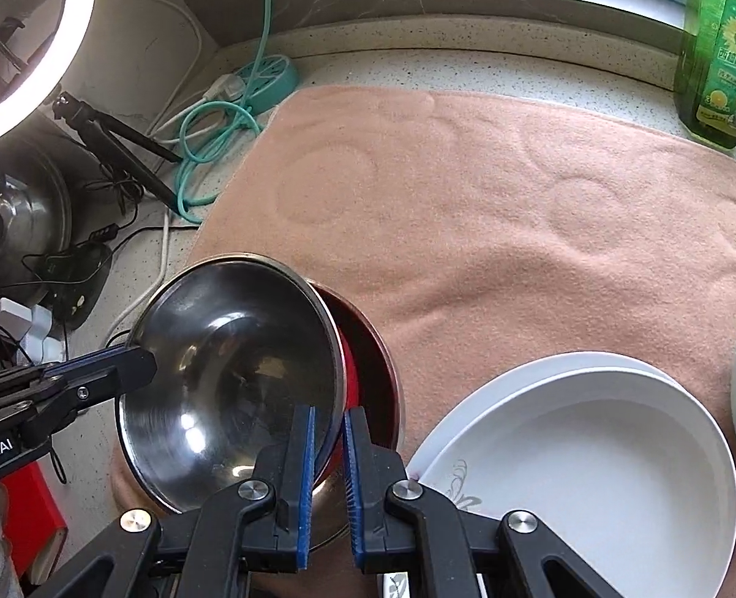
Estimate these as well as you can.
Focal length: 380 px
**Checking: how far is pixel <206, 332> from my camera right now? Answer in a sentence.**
Pixel <206, 332> appears at a camera distance of 0.168 m.

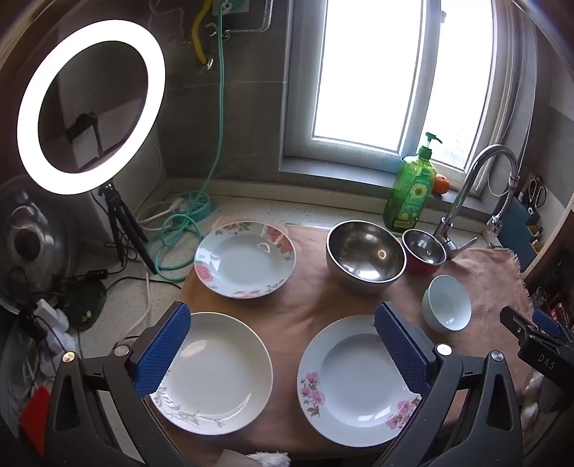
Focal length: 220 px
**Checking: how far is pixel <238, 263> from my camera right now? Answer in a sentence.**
Pixel <238, 263> appears at a camera distance of 0.403 m.

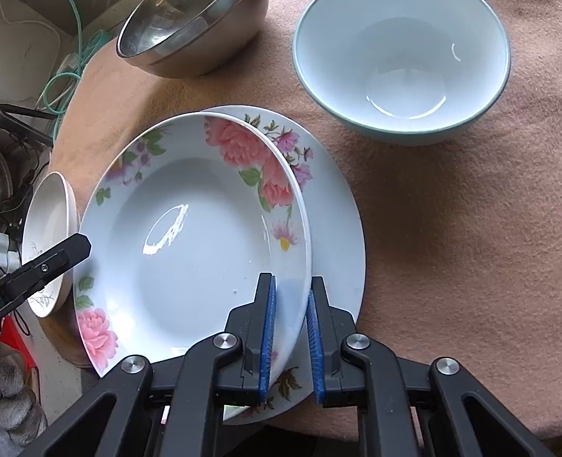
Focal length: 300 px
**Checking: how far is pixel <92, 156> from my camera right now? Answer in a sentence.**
Pixel <92, 156> appears at a camera distance of 0.295 m.

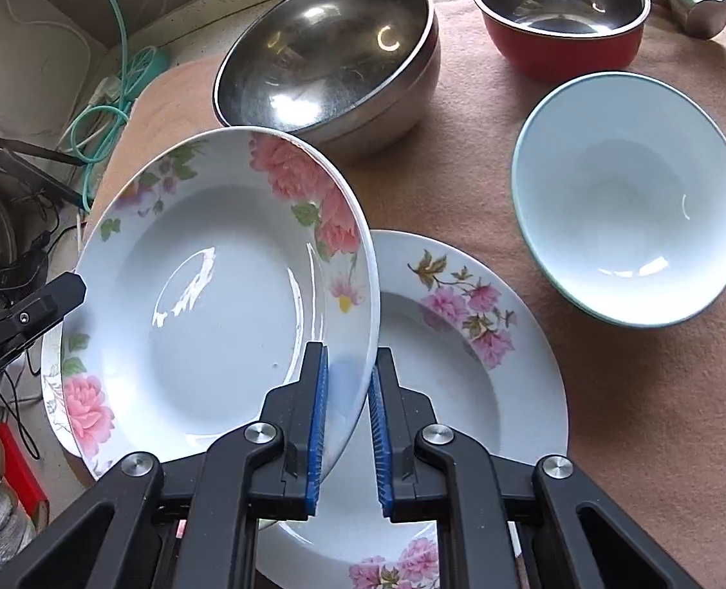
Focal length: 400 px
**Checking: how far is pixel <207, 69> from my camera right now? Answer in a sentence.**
Pixel <207, 69> appears at a camera distance of 0.351 m.

